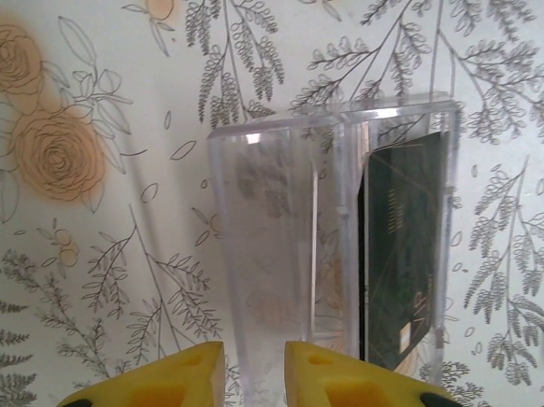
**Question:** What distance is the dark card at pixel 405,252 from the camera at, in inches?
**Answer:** 4.9

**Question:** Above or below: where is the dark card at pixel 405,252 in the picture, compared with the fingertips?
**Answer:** Above

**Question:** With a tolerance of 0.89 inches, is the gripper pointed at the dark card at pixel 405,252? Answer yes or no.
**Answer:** No

